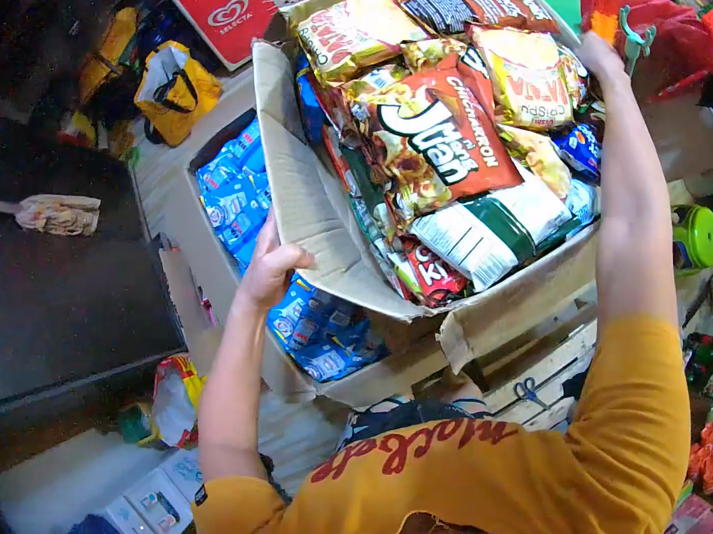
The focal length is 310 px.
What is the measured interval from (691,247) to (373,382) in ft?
4.700

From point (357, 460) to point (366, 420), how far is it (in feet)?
1.228

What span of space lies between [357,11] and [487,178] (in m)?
0.239

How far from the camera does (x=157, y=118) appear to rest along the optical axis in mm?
1240

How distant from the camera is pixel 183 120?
1204 mm

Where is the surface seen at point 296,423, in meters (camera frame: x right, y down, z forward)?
(-0.285, 0.675, 1.225)

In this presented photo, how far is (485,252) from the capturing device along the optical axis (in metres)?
0.274

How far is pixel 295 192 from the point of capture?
0.340 metres

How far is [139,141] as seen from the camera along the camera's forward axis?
1.420 meters

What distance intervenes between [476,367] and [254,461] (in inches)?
36.31

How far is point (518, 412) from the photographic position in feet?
2.639

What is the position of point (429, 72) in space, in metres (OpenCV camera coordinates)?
(0.061, -0.184, 0.246)

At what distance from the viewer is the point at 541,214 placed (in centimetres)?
27.0

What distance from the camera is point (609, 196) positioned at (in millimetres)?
224

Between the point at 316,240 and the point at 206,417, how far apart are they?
0.255 metres

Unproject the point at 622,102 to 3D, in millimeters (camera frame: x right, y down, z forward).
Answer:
(274, -183, 204)

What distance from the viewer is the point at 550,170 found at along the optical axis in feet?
0.903

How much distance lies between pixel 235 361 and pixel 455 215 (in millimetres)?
276
